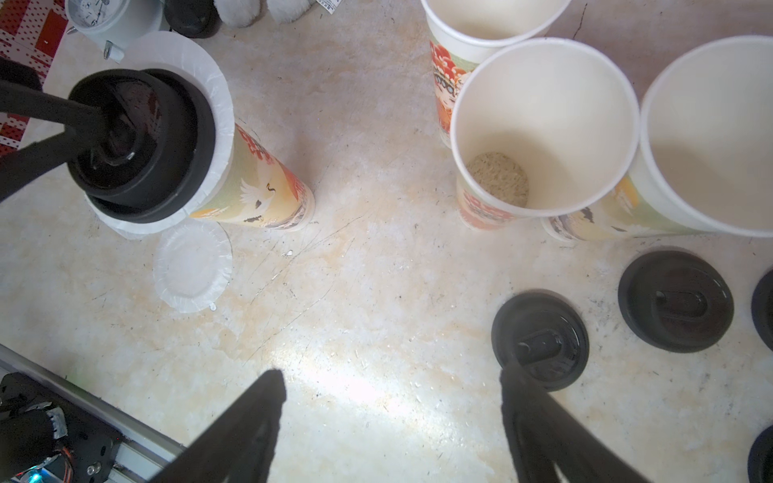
Q1. If I tell someone to run a cable straight from the camera to one object, which needs less cable, the cup or the black round plastic lid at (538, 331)?
A1. the cup

Q2. Would the black round plastic lid mostly fit inside a crop of the image's left half?
A2. no

Q3. A laser rangefinder at the camera fires one pulse that strikes both the black round plastic lid and the cup. Does the reflection off the black round plastic lid come back earlier?
A3. no

Q4. If you read the photo like a line of Hebrew text, does the cup come before or after the middle?
A4. before

Q5. After the wrist spins the camera 180 degrees about its viewing axis, where does the black round plastic lid appear, left or right?
A5. left

